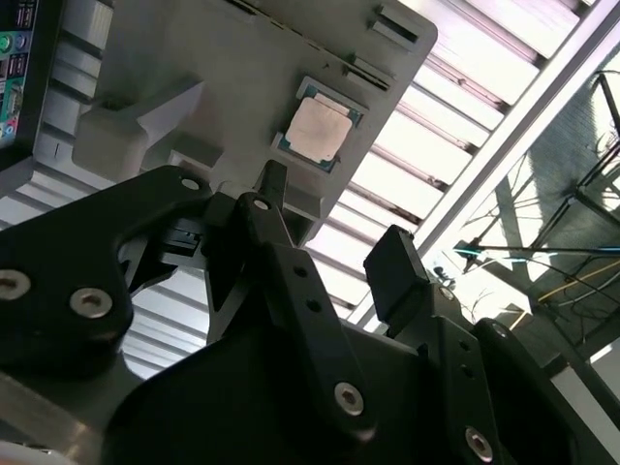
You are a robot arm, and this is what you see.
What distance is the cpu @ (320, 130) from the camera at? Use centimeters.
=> 30cm
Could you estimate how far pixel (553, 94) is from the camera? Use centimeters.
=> 30cm
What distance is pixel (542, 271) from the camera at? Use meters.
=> 1.36m
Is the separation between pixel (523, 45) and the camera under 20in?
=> yes
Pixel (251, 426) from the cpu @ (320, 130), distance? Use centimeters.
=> 26cm
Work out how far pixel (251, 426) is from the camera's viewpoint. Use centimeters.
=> 6cm
